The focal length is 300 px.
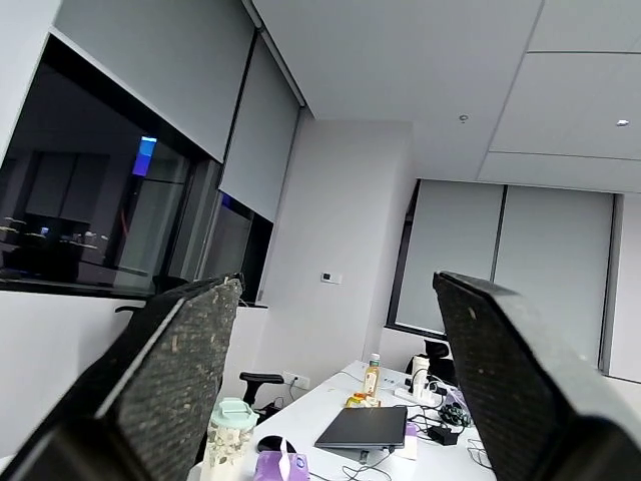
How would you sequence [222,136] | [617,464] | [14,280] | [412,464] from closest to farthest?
1. [617,464]
2. [412,464]
3. [14,280]
4. [222,136]

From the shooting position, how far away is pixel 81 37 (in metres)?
1.129

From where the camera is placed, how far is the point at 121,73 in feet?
4.223

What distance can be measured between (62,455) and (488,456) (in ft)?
0.266

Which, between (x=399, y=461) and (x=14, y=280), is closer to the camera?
(x=399, y=461)

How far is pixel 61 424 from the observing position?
44mm

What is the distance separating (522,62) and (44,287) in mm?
2525

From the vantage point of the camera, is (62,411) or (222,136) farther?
(222,136)

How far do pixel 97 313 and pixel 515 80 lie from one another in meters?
2.507

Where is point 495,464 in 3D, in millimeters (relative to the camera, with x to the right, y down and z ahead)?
(36, 45, 66)

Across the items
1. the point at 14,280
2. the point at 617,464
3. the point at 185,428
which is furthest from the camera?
the point at 14,280

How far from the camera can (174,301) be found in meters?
0.068

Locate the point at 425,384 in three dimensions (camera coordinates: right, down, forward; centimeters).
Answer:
(42.7, 56.6, 139.2)

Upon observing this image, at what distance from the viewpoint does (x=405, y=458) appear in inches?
32.78

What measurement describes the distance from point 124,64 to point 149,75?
4.73 inches

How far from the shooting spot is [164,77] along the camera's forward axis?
146.9 centimetres

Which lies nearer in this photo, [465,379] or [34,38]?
[465,379]

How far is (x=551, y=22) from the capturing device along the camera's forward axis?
1.472 meters

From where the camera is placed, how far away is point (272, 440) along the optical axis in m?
0.751

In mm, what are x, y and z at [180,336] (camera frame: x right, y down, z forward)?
(-32, 16, 65)

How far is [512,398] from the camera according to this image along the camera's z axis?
6.1 centimetres

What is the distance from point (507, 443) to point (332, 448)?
2.871 ft

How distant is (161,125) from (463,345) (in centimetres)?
188.4
